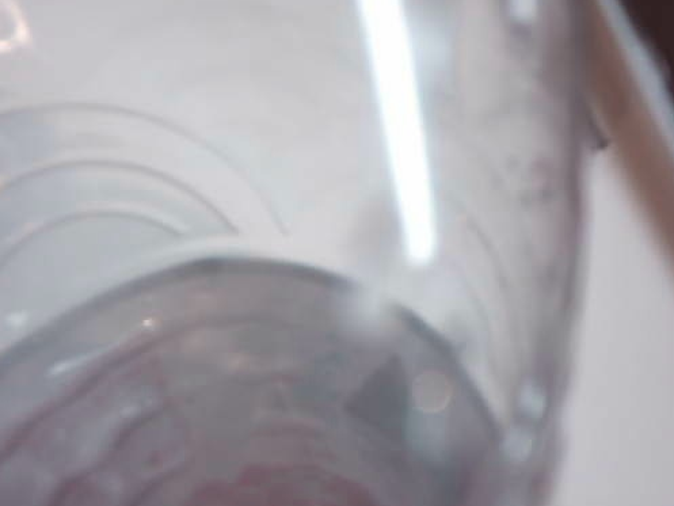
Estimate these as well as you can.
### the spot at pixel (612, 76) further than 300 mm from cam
Yes.

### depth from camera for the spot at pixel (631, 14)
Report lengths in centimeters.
Somewhere near 51.6 cm.

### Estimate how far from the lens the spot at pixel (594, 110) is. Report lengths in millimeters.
Close to 484 mm.

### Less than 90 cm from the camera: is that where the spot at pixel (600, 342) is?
Yes.

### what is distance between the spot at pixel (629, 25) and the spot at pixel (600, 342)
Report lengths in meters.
~0.283 m

